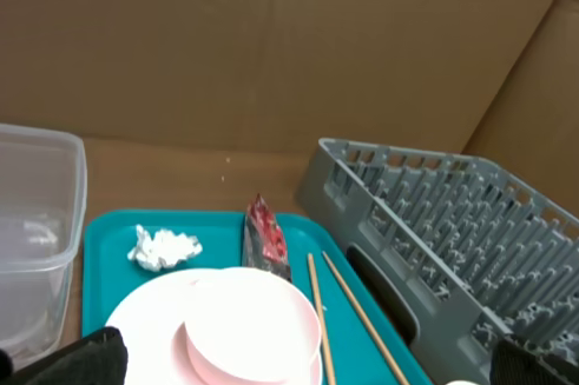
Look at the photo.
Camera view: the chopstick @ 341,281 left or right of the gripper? Right, no doubt.
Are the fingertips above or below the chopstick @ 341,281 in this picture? In the picture, the fingertips are below the chopstick @ 341,281.
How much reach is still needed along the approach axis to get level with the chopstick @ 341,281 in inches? Approx. 12.8 inches.
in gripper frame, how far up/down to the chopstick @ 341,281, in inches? It's 8.6 inches down in the gripper's frame.
